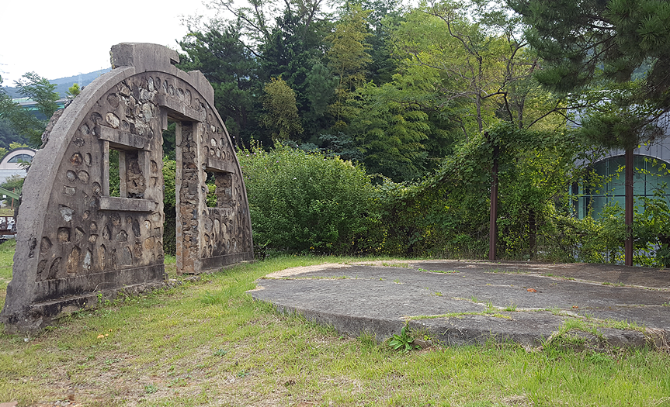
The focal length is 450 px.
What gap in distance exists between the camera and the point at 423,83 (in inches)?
811

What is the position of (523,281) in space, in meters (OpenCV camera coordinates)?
(2.10, 0.87, 5.03)

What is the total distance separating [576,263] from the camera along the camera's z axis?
697 cm

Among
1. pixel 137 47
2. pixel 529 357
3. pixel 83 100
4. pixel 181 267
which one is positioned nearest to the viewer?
pixel 529 357

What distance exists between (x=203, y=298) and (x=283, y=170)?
515 cm

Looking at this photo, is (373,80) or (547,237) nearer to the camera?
(547,237)

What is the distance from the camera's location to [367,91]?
70.9 ft

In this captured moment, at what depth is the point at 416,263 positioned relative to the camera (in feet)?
23.9

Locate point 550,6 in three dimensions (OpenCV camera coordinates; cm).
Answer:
(251, -229, 525)

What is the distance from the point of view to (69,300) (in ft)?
14.6

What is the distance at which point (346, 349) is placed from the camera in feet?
10.2

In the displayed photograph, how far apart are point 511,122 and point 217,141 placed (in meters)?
5.27

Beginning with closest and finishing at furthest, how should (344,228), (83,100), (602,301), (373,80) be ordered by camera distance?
(602,301)
(83,100)
(344,228)
(373,80)

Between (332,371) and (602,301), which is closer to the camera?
(332,371)

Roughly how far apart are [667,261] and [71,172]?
796 centimetres

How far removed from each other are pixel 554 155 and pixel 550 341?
230 inches

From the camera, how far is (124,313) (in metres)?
4.70

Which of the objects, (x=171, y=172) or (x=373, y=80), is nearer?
(x=171, y=172)

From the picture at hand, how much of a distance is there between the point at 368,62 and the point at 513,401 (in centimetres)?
2393

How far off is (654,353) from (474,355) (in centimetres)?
101

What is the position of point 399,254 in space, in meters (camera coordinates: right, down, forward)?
(1.38, 1.09, 9.63)

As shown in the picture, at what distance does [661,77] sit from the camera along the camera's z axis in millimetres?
5410

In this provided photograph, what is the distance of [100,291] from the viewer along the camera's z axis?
4980 millimetres
